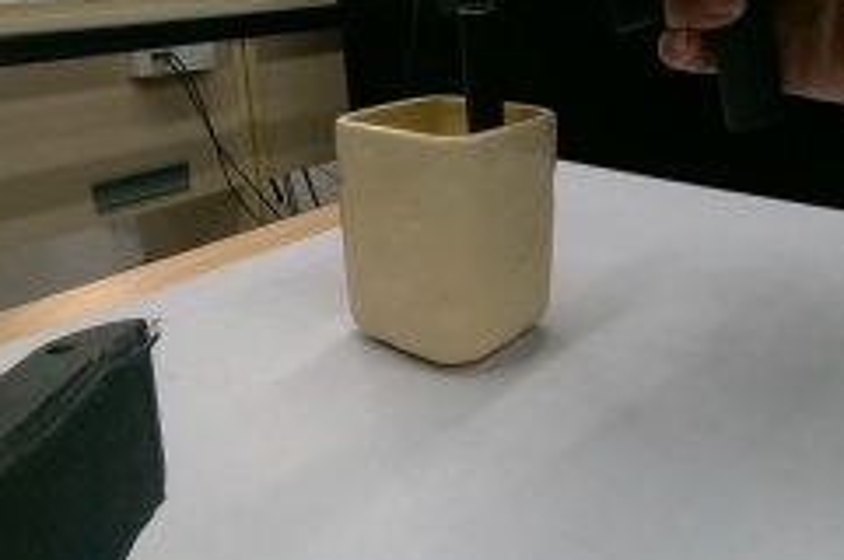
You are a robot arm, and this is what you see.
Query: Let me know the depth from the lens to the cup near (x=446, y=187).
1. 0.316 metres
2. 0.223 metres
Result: 1
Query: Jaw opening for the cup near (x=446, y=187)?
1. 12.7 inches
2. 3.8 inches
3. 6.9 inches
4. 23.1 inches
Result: 2
